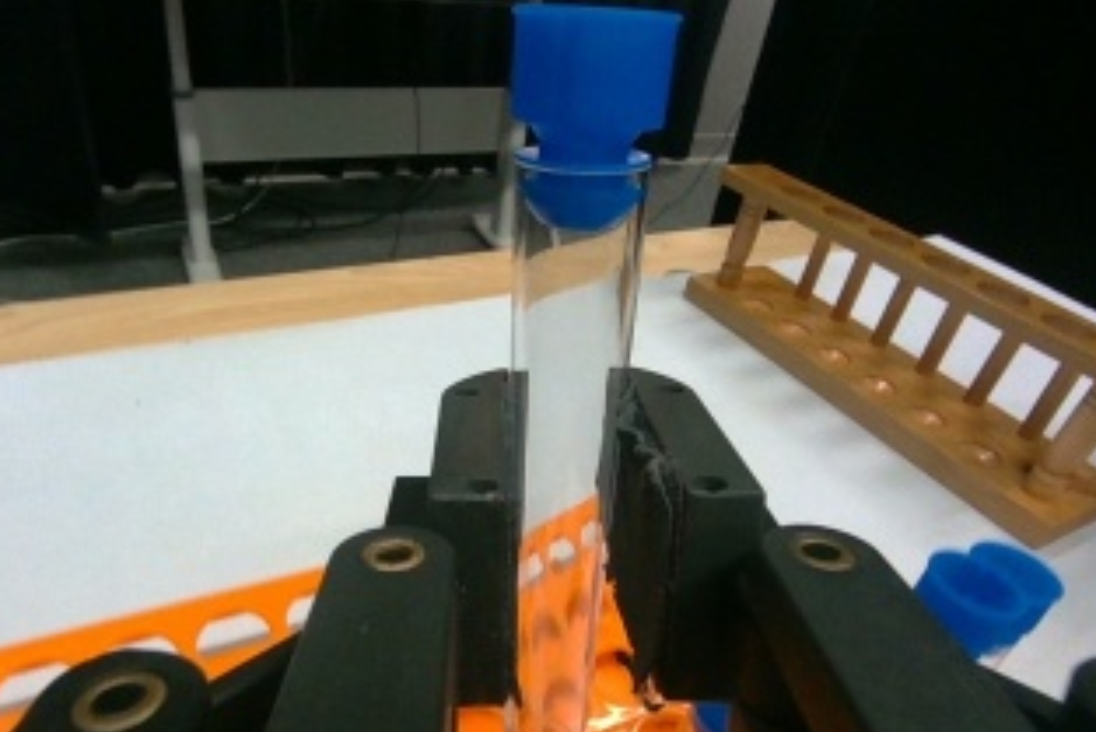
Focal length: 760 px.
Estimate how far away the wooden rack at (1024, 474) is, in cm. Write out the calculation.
True size ≈ 9.2 cm
Edges: (882, 439), (970, 263)
Apparent size = sqrt((970 - 882)^2 + (439 - 263)^2) = 197 px
Depth = focal length * true size / apparent size = 760 * 9.2 / 197 = 35.5 cm
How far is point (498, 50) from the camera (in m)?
2.187
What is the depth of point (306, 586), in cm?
20.9
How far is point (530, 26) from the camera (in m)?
0.063
